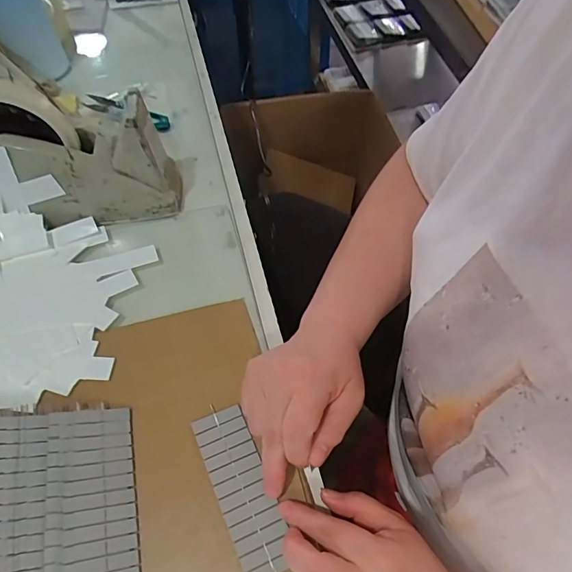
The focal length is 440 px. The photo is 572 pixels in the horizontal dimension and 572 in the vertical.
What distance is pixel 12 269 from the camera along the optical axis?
1.398 feet

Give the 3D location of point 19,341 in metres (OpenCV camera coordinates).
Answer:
(-0.224, 0.051, 0.384)

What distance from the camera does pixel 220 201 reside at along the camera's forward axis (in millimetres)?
497

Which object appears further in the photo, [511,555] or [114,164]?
[114,164]

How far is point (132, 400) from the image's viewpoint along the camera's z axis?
14.00 inches

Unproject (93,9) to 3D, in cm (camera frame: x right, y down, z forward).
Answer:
(-26.5, -37.4, 70.8)

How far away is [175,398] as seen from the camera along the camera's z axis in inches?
14.01

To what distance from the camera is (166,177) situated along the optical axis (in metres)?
0.465

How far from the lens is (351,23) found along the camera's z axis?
1378 millimetres

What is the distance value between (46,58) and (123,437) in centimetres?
55.0

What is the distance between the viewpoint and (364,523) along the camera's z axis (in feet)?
0.938

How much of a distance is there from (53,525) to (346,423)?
209mm

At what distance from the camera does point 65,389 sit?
362 mm

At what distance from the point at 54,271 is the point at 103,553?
256 mm

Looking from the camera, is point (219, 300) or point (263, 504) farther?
point (219, 300)

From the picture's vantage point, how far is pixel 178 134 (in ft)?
1.860

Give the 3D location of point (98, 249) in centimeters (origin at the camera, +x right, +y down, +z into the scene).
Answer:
(-17.9, -3.0, 44.8)

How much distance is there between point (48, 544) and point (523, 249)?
1.134 ft

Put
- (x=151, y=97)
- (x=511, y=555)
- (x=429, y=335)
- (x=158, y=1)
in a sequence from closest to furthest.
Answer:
(x=511, y=555), (x=429, y=335), (x=151, y=97), (x=158, y=1)

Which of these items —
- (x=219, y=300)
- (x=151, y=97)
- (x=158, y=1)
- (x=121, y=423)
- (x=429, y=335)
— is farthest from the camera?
(x=158, y=1)

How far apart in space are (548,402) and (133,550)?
0.918ft

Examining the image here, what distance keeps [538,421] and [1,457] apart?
34.7cm

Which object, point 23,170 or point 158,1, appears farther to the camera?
point 158,1
